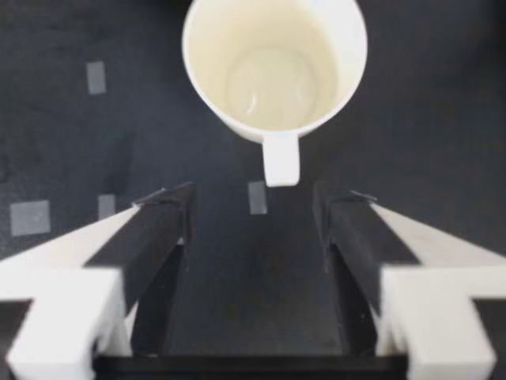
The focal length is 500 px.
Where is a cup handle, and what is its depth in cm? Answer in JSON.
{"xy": [281, 157], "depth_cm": 22.7}
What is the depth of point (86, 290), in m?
0.065
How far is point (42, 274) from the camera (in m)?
0.069
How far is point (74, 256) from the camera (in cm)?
7.4
